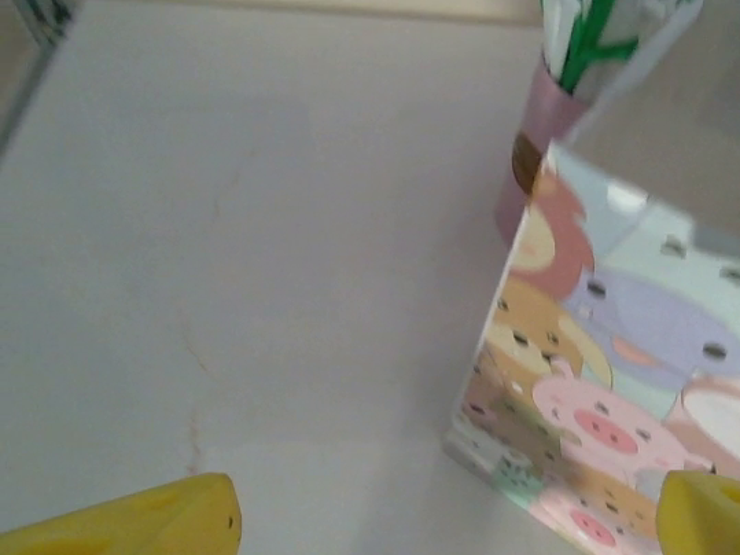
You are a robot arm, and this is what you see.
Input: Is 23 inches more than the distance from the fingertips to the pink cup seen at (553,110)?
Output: yes
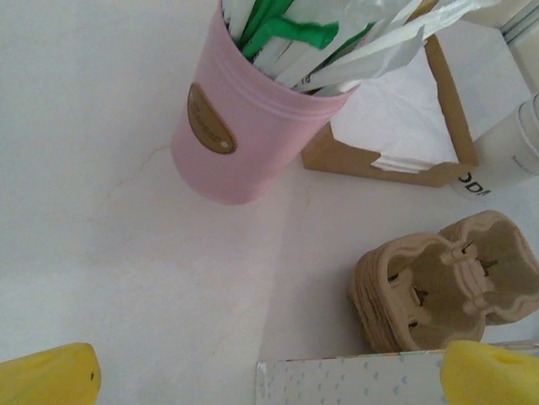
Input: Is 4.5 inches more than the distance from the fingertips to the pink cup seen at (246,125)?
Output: no
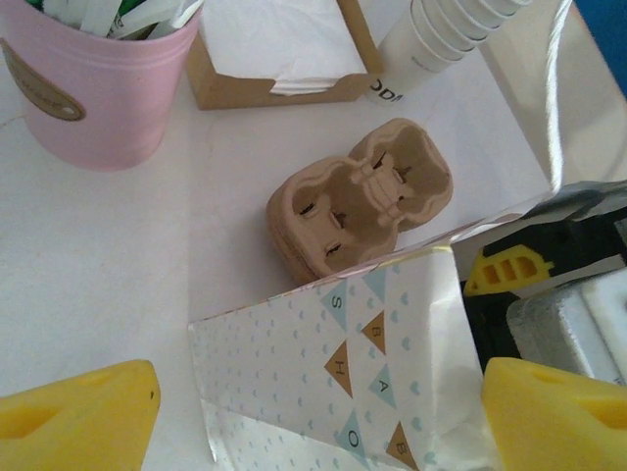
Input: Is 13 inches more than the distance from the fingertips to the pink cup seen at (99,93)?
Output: yes
